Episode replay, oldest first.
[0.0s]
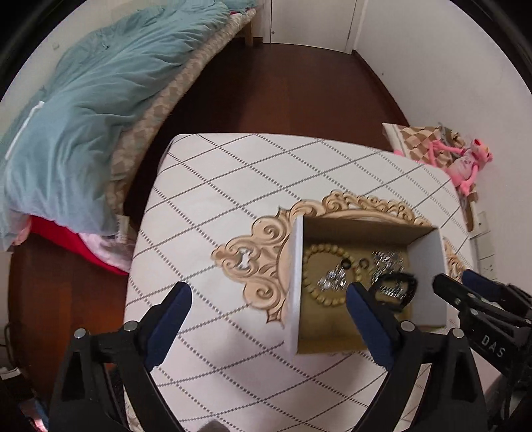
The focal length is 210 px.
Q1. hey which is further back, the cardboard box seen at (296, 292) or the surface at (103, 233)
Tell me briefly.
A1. I think the surface at (103, 233).

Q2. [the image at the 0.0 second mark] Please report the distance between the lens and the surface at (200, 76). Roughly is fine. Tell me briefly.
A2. The surface at (200, 76) sits about 115 cm away.

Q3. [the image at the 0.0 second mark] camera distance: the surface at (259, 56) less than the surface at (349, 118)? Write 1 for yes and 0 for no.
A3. 0

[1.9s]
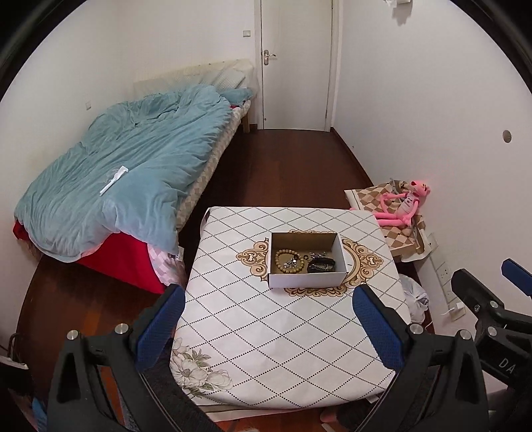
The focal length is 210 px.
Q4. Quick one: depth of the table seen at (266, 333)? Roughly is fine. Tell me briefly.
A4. Looks like 40 cm.

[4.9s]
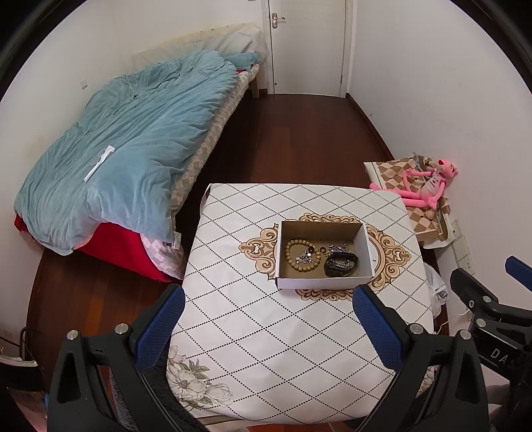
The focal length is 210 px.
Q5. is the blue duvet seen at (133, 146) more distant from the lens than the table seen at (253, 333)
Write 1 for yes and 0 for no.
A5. 1

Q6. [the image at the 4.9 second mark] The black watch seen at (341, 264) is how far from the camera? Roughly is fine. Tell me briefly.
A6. Estimated at 41 cm.

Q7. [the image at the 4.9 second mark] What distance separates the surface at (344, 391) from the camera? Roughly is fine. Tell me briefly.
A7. That's 27 cm.

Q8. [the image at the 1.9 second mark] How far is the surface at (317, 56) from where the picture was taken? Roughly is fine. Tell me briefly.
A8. Maybe 166 cm.

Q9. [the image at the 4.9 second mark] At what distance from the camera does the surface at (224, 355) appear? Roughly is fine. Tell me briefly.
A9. It's about 32 cm away.

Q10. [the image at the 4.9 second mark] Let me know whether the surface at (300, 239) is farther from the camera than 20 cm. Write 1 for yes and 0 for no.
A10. 1

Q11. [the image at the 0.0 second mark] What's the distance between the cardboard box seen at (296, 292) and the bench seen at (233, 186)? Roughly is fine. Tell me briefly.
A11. ~17 cm

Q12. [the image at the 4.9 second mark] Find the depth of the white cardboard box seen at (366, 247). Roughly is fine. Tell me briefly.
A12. About 36 cm.

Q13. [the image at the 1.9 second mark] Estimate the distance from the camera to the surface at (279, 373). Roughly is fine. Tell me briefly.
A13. That's 33 cm.

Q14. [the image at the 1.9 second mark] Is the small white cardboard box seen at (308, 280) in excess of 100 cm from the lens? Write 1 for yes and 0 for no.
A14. 0

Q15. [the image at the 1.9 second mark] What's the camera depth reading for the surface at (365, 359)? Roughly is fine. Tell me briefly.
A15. Roughly 34 cm from the viewpoint.

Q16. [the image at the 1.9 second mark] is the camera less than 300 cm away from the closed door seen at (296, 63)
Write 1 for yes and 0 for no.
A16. 1

